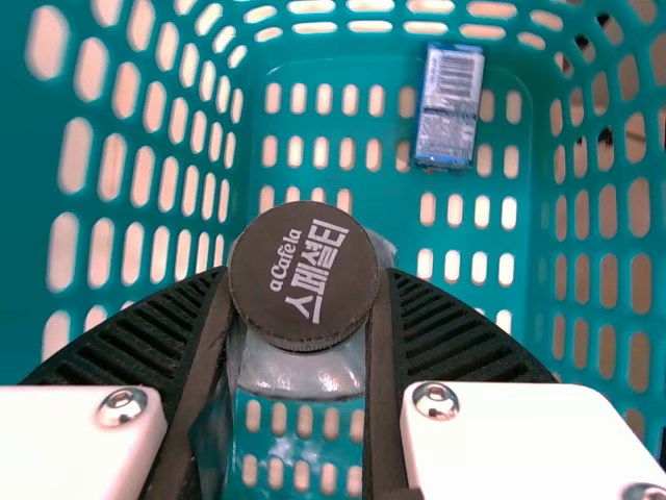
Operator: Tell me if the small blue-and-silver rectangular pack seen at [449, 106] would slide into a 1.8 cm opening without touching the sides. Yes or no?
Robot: No
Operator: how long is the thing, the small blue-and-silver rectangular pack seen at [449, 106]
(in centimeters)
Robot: The real-world length of the small blue-and-silver rectangular pack seen at [449, 106] comes to approximately 7.7 cm.
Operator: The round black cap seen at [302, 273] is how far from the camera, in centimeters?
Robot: In this image, the depth of the round black cap seen at [302, 273] is roughly 10.6 cm.
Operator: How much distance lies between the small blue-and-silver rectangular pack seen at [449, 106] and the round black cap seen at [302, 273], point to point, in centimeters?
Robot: From the small blue-and-silver rectangular pack seen at [449, 106] to the round black cap seen at [302, 273] it is 18.8 cm.
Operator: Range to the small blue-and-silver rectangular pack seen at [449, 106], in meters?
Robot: The camera is separated from the small blue-and-silver rectangular pack seen at [449, 106] by 0.249 m.
